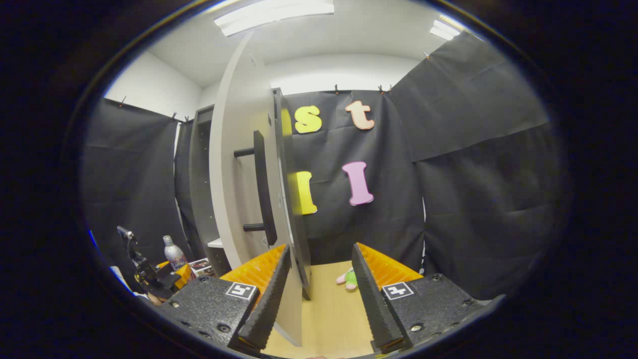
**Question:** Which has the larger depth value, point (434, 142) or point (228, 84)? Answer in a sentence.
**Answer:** The farther one is point (434, 142).

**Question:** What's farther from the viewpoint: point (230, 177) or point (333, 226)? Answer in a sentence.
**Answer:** My answer is point (333, 226).

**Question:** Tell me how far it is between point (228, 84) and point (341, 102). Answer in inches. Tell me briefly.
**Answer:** Roughly 38.0in in a straight line.

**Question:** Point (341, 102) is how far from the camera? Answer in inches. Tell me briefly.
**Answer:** Roughly 36.9in.

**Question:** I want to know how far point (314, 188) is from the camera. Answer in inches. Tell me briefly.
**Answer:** Depth: 34.8in.

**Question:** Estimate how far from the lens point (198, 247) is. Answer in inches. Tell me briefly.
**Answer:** Somewhere near 31.3in.

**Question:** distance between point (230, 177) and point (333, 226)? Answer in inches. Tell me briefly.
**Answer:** Around 30.8in.

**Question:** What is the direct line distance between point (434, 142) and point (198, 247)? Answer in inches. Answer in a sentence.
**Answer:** I'd say 62.8in.

